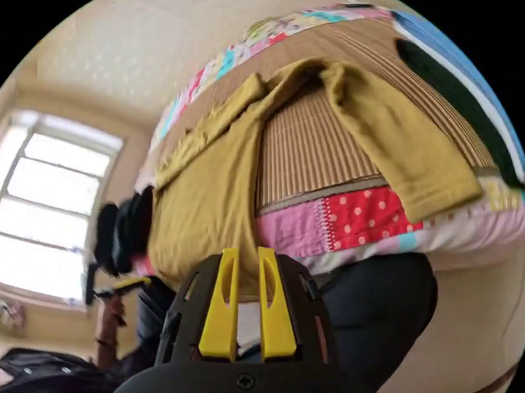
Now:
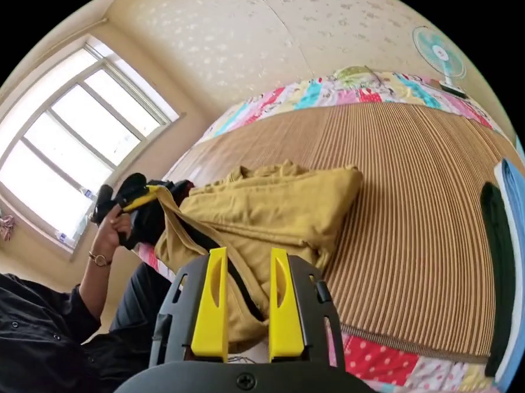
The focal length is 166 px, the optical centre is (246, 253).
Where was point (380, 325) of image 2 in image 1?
[348, 171]
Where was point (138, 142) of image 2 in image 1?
[98, 183]
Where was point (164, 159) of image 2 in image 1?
[126, 185]
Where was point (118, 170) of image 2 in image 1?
[92, 215]
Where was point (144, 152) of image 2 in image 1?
[107, 189]
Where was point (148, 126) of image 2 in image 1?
[100, 166]
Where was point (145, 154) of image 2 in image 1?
[109, 189]
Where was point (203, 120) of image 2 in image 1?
[144, 135]
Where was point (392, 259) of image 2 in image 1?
[329, 123]
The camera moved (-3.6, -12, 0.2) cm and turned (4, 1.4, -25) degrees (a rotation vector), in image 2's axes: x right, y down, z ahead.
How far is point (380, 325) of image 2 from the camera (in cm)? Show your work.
In image 1: (348, 171)
Lens distortion: too large to triangulate
Estimated depth ≈ 16.5 cm
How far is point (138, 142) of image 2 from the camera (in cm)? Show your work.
In image 1: (98, 183)
Lens distortion: too large to triangulate
Estimated depth ≈ 137.5 cm
